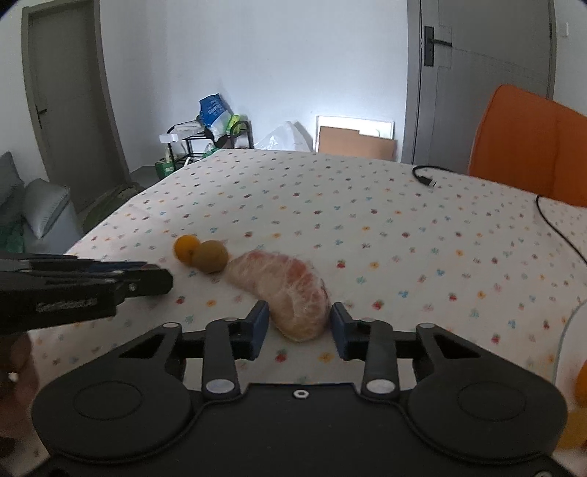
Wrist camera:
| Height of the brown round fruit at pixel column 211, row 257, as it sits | 0.02 m |
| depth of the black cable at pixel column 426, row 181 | 0.31 m |
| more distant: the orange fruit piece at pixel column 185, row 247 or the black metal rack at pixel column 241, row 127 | the black metal rack |
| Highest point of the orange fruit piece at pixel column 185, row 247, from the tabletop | 0.02 m |
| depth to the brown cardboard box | 1.52 m |
